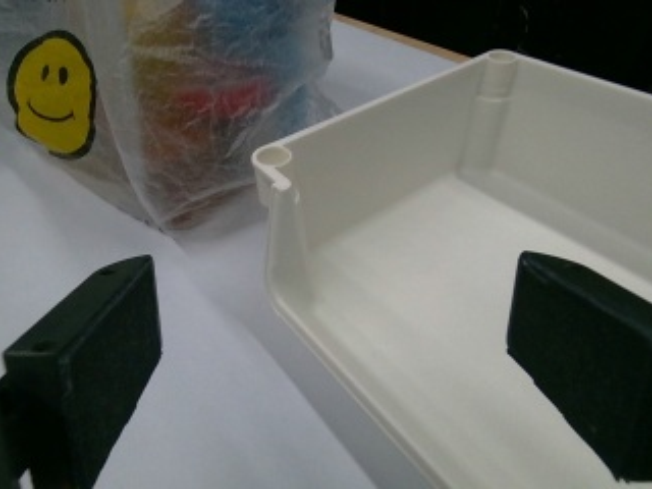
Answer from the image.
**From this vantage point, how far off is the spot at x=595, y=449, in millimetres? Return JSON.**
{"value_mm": 77}

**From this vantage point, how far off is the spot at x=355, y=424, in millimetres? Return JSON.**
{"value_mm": 198}

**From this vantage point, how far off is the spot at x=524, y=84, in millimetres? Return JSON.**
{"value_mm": 285}

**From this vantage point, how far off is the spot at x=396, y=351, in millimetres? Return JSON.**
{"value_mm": 224}

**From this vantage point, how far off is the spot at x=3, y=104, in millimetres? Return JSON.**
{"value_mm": 327}

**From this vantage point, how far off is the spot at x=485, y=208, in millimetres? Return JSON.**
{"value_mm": 304}

